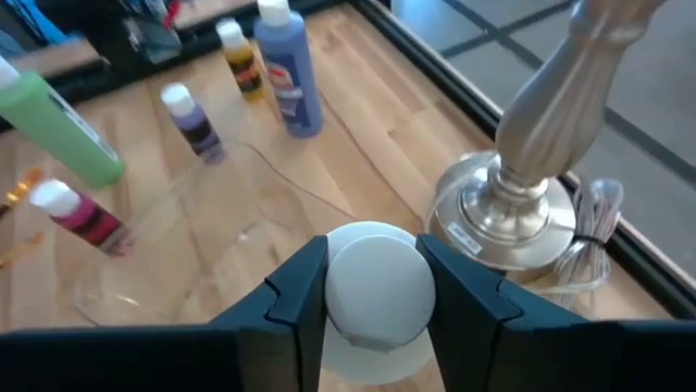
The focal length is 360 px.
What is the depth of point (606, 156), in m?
1.40
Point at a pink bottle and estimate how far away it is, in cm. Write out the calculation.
Location: (73, 210)
Edges: (35, 187), (130, 246)
Size in the image = √((130 - 35)² + (246 - 187)²) = 112 px
Physical size ≈ 10.7 cm
Depth = focal length × physical size / size in the image = 360 × 10.7 / 112 = 34.4 cm
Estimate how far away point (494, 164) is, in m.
0.29
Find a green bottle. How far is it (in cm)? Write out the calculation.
Location: (35, 109)
Edges: (37, 143), (69, 105)
Size in the image = √((69 - 37)² + (143 - 105)²) = 50 px
Physical size ≈ 5.0 cm
Depth = focal length × physical size / size in the image = 360 × 5.0 / 50 = 36.0 cm
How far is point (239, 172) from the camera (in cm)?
42.1
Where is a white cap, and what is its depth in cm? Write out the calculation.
Location: (54, 197)
Edges: (47, 211), (63, 183)
Size in the image = √((63 - 47)² + (211 - 183)²) = 32 px
Physical size ≈ 2.7 cm
Depth = focal length × physical size / size in the image = 360 × 2.7 / 32 = 30.4 cm
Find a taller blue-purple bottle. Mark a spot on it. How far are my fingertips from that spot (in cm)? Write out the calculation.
Where the fingertips would meet: pixel (380, 253), depth ≈ 10.9 cm
Taller blue-purple bottle: pixel (278, 27), depth ≈ 32.9 cm
Forward = object depth - fingertip depth = 32.9 - 10.9 = 22.0 cm
Right of the fingertips ≈ -7.3 cm
Down from the fingertips ≈ -17.2 cm
Distance = √(forward² + right² + down²) = √(22.0² + (-7.3)² + (-17.2)²) = 28.9 cm
